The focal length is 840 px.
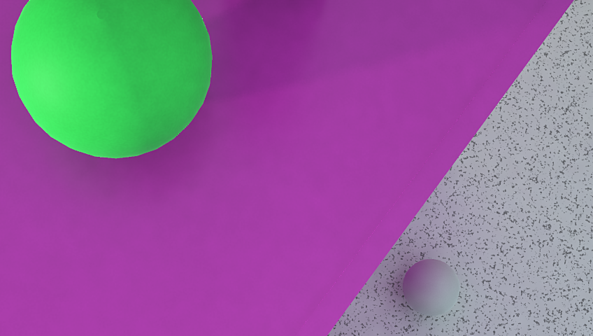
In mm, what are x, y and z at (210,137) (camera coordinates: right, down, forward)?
(-29, -10, 285)

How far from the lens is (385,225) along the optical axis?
28.2cm

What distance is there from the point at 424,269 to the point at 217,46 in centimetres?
36.9

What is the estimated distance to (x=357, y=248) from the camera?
0.279m

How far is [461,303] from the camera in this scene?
0.657 meters

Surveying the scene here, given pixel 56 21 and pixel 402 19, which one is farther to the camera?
pixel 402 19

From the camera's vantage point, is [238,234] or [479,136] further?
[479,136]

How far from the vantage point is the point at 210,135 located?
0.285 meters

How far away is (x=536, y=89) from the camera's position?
719 mm

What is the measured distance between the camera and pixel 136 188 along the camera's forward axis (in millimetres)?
277

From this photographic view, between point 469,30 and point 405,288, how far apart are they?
35.1 cm

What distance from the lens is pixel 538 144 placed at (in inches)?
27.71

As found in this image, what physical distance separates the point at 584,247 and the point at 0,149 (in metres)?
0.527

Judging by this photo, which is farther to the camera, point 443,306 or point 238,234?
point 443,306

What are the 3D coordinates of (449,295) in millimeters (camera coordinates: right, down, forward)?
(112, 94, 618)

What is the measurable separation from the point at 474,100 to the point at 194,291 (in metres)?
0.119

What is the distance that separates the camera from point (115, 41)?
22.8cm
